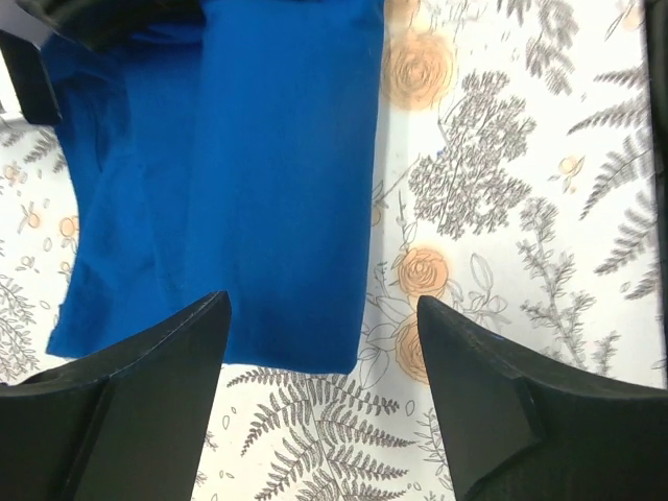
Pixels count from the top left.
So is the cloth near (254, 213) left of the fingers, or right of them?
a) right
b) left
b
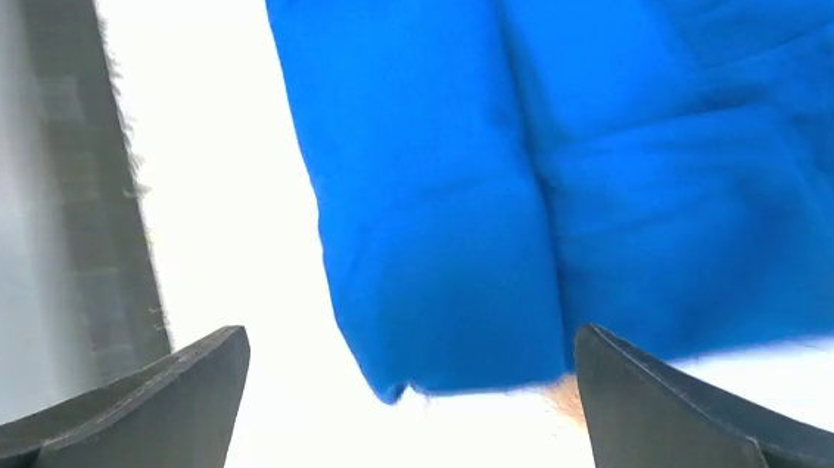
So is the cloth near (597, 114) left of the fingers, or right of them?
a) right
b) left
a
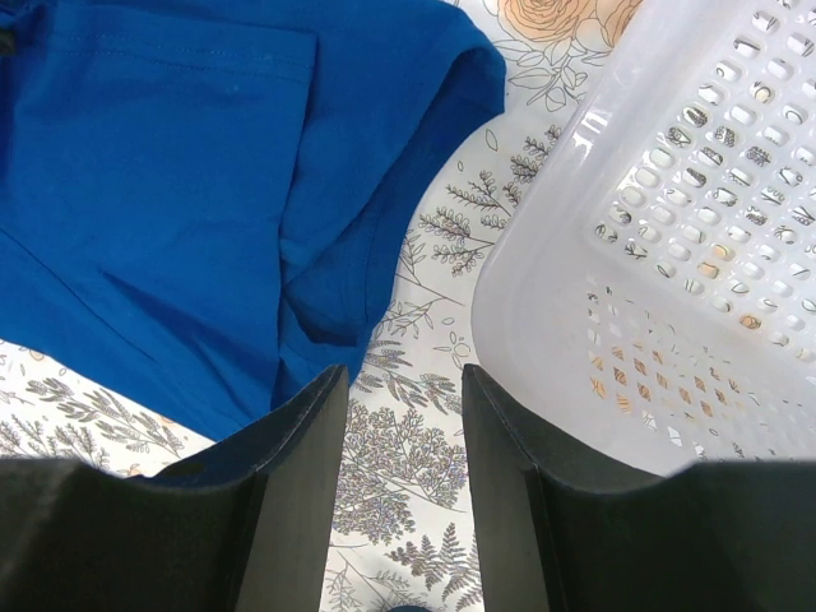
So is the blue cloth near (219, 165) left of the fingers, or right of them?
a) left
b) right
a
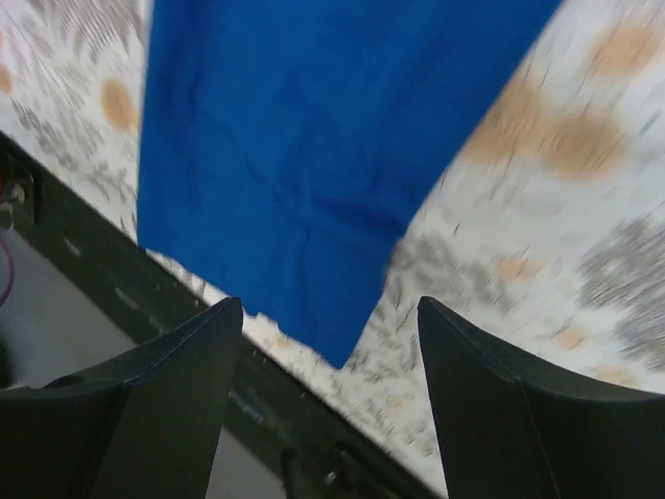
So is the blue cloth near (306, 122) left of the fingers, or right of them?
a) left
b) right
a
